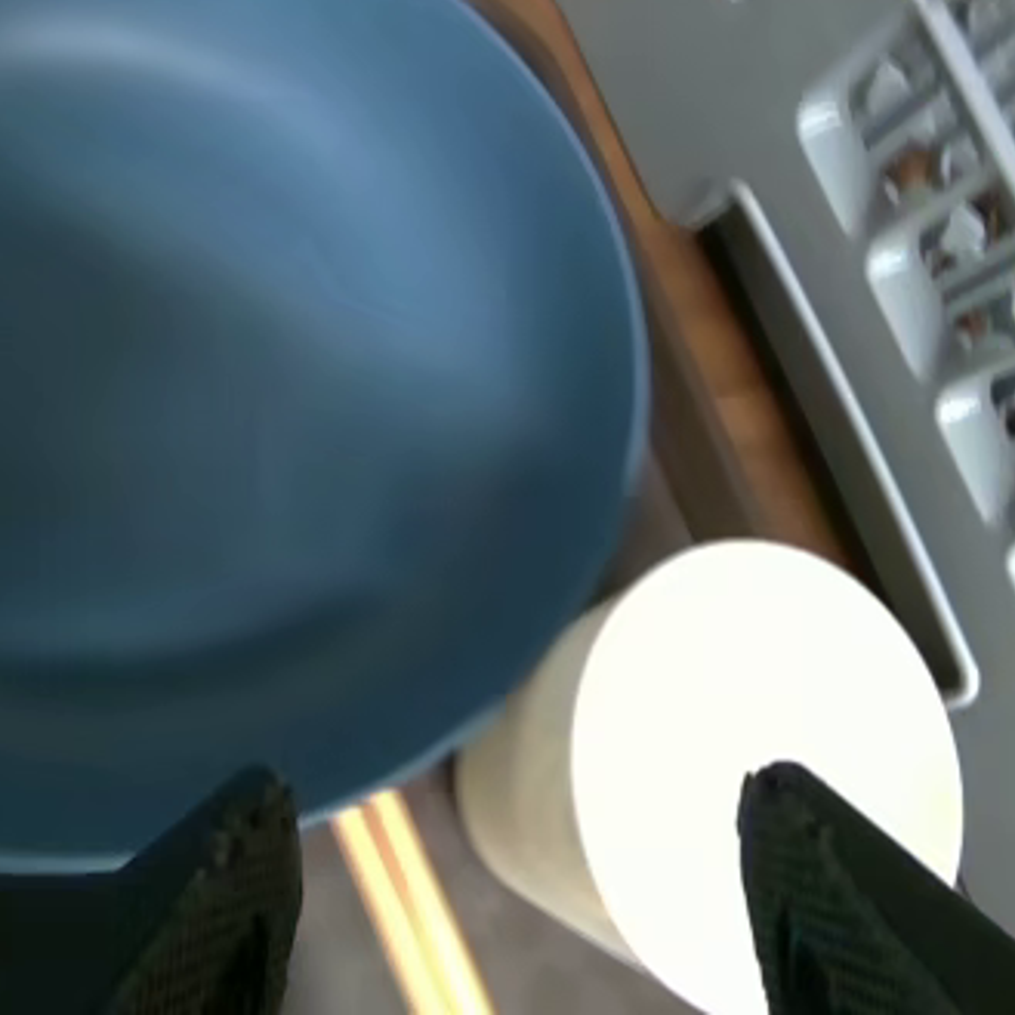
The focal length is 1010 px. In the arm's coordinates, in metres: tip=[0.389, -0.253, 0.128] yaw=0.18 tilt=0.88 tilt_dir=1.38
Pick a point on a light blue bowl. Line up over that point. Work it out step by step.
Light blue bowl: pixel (84, 402)
Where the gripper would land: (319, 814)
Gap right in the picture ≈ -0.045 m
Gap up in the picture ≈ 0.082 m
Picture right, in the arm's axes = (cos(yaw), sin(yaw)) = (cos(0.18), sin(0.18)) = (0.984, 0.179)
Picture up, in the arm's axes = (-sin(yaw), cos(yaw)) = (-0.179, 0.984)
Move = gap right * picture right + gap up * picture up = -0.045 * (0.984, 0.179) + 0.082 * (-0.179, 0.984) = (-0.059, 0.073) m
Goal = tip + move = (0.389, -0.253) + (-0.059, 0.073) = (0.330, -0.180) m
Distance to move = sqrt((-0.059)^2 + 0.073^2) = 0.094 m
Lined up before moving (within 0.02 m)? 0.094 >= 0.02, so no
